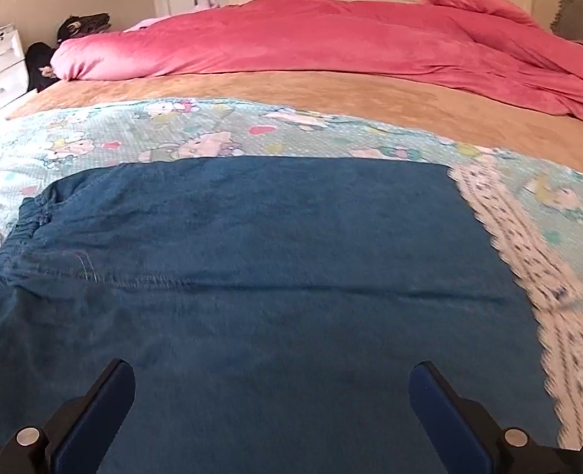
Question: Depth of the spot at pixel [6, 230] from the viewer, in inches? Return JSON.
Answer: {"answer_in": 11.3}

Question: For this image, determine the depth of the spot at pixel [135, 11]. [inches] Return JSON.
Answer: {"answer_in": 95.5}

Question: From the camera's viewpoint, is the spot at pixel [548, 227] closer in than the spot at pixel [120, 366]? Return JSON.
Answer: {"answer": false}

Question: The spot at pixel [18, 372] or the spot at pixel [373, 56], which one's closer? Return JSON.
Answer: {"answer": "spot at pixel [18, 372]"}

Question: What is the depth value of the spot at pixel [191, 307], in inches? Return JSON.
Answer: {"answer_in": 7.9}

